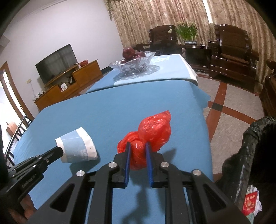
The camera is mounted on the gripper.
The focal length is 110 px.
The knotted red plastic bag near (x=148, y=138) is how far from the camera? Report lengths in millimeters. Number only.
111
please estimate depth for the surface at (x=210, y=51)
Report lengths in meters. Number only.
1.140
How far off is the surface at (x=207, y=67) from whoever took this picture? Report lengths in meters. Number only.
1.341
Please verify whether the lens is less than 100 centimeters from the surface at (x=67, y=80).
nope
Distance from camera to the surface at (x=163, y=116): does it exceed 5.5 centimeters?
yep
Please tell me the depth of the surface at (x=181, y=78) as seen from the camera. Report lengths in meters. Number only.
0.364
